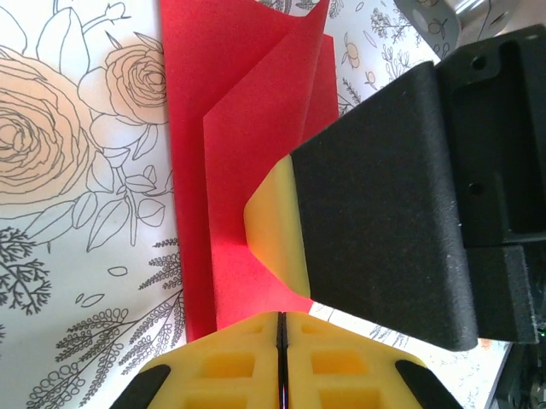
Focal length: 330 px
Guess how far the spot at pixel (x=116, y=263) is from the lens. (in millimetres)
Roughly 100 mm.
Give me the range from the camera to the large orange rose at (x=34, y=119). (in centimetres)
Roughly 8.8 cm.
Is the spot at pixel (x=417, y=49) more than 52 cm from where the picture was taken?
No.
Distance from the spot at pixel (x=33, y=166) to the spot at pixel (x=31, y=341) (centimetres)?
Roughly 4.6 cm.
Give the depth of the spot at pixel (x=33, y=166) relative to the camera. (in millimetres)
Roughly 88 mm.
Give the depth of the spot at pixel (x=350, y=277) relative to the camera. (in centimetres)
Roughly 7.5 cm.
